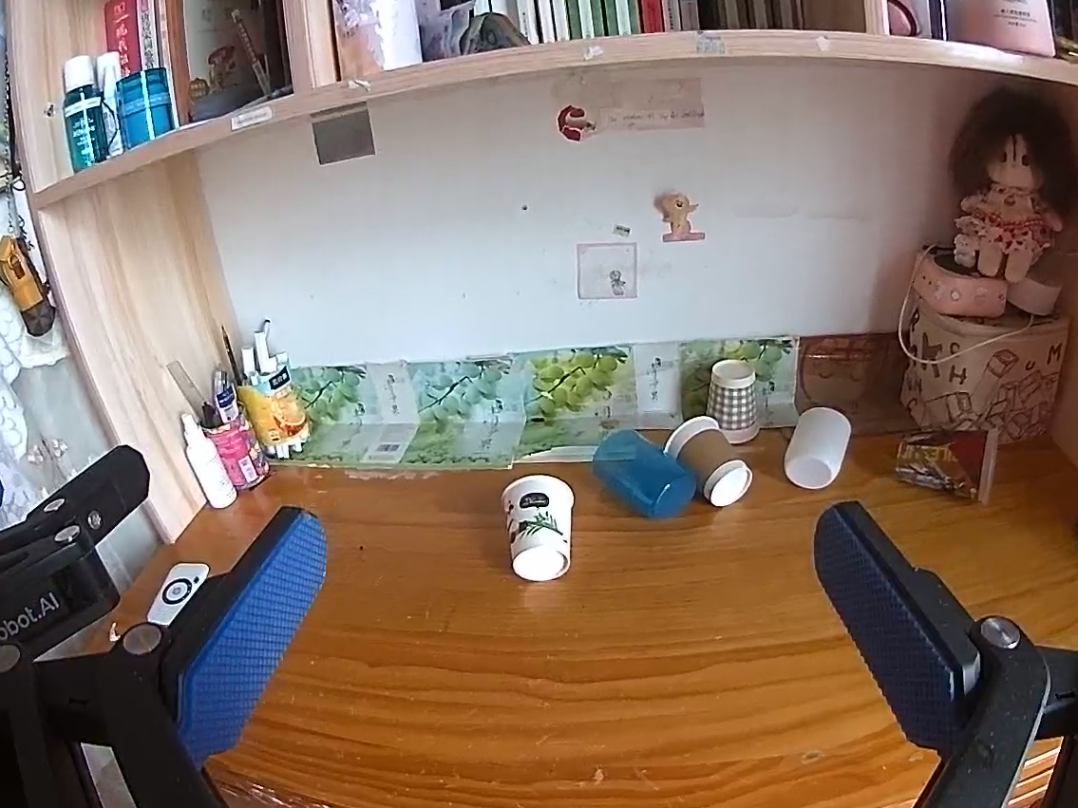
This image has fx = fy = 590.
### Suppose someone rolled the blue cup located at <634, 467> directly at the plain white cup located at <813, 459>. Would it head toward the left or right of the photo?
right

### Going left to right through the image, is the plain white cup located at <813, 459> the first of the plain white cup located at <813, 459> and the blue cup located at <634, 467> you would count?
no

### Counting pixel columns from the left edge, does the box located at <1003, 382> come before the middle column?
no

